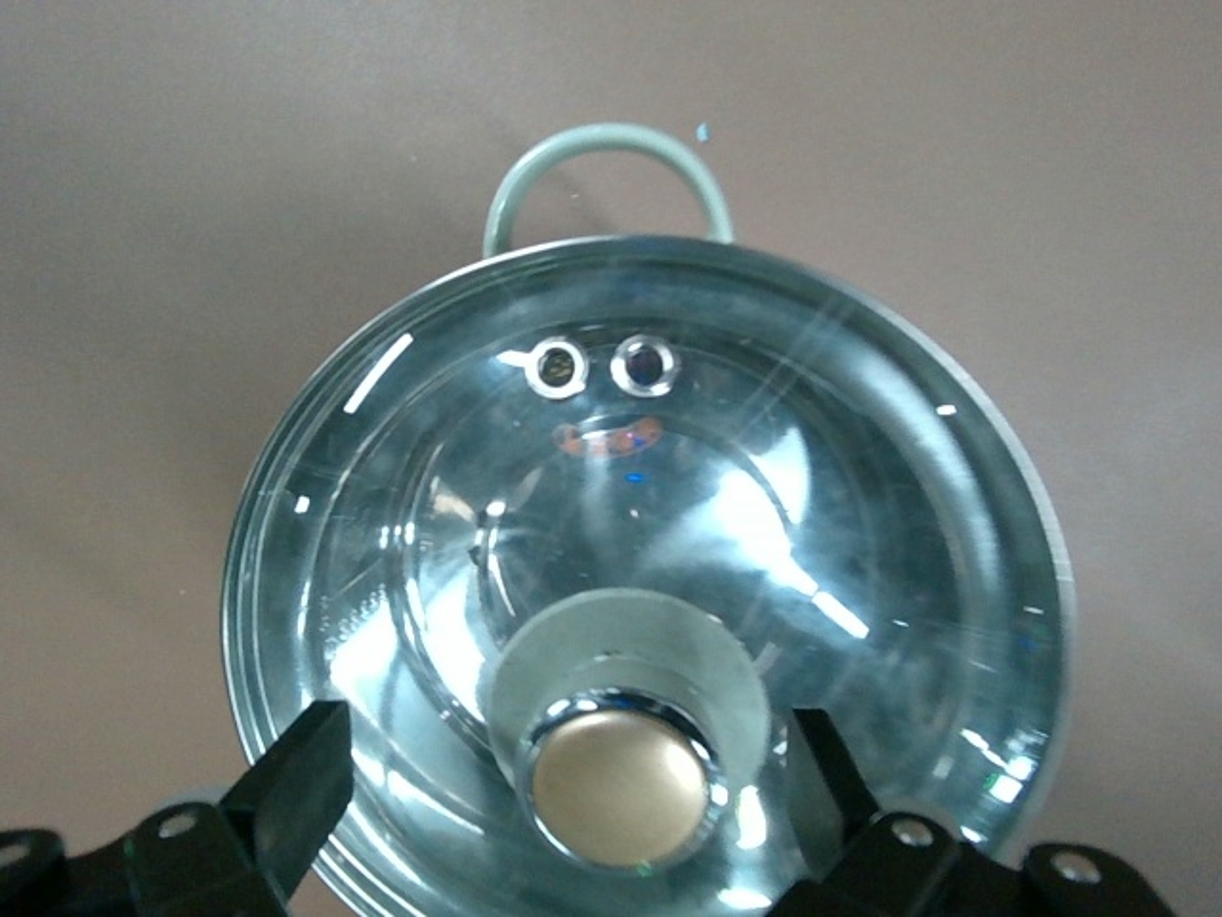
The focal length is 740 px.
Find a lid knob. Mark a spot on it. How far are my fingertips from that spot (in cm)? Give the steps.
Where the fingertips would meet: at (570, 746), depth ≈ 16.4 cm
Lid knob: at (617, 776), depth ≈ 15.1 cm
Ahead = object depth − fingertip depth = 15.1 − 16.4 = -1.3 cm
Right of the fingertips ≈ 1.0 cm
Down from the fingertips ≈ 0.1 cm
Distance = √(ahead² + right² + down²) = √((-1.3)² + 1.0² + 0.1²) = 1.6 cm
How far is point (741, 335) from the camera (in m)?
0.202
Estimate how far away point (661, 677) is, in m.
0.159
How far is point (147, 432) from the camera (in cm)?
34.7
